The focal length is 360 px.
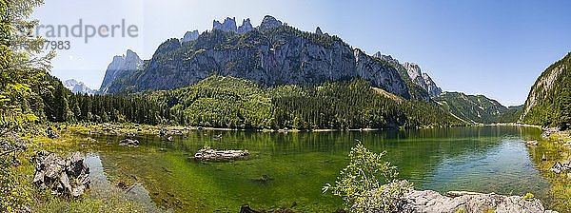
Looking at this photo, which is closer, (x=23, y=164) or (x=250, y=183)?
(x=23, y=164)

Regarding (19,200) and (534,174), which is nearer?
(19,200)

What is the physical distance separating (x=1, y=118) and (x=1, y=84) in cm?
143

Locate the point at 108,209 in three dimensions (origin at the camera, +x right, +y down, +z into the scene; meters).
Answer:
(-15.57, 9.11, 31.47)

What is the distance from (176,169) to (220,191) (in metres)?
18.5

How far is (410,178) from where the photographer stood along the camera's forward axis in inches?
2347

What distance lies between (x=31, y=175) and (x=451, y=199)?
42.9 metres

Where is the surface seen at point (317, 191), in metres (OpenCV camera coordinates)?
(4.33, 11.57, 48.47)

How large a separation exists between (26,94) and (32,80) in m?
1.23

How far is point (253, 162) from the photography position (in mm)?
76062

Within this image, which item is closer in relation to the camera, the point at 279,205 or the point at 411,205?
the point at 411,205

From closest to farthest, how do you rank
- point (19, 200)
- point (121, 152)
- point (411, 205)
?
point (19, 200)
point (411, 205)
point (121, 152)

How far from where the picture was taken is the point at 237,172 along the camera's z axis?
63156 millimetres

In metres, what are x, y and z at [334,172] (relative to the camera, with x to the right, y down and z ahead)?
(8.77, 11.83, 63.81)

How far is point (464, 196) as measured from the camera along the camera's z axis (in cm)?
2942

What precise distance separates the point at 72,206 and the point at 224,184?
74.8 feet

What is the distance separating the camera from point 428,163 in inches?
3046

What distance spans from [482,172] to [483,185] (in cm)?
1378

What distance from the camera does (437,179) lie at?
194 feet

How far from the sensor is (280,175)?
6050 centimetres

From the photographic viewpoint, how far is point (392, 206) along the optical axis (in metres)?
27.5

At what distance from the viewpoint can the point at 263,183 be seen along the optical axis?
53344 mm

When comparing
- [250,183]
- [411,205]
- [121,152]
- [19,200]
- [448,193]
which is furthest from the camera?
[121,152]
